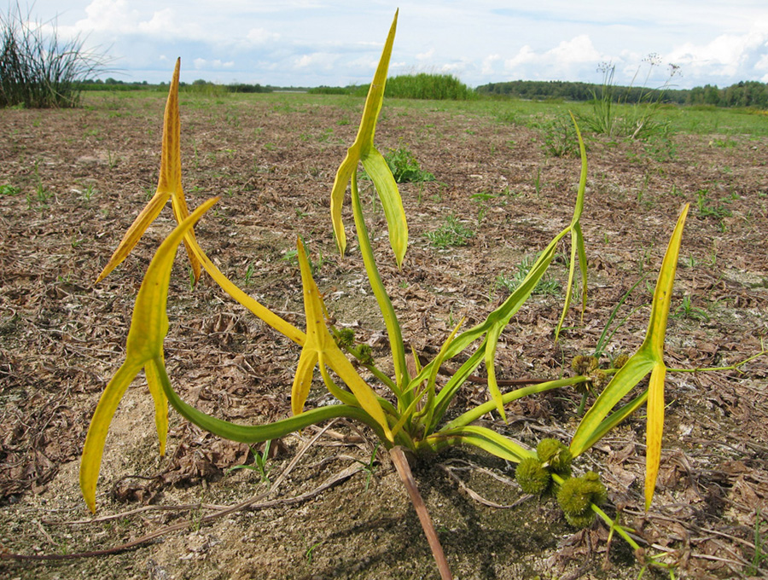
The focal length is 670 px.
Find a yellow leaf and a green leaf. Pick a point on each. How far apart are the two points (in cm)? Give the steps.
Yellow leaf: at (136, 354), depth ≈ 23.7 cm
Green leaf: at (637, 373), depth ≈ 27.0 cm
Difference in the image plane ≈ 19.1 cm
Depth difference = 27.0 − 23.7 = 3.3 cm
Distance = √(difference in the image plane² + depth difference²) = √(19.1² + 3.3²) = 19.4 cm
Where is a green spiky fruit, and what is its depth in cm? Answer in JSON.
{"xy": [581, 498], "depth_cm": 25.0}
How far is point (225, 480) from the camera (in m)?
0.36
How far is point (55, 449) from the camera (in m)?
0.38
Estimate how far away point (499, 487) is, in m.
0.36
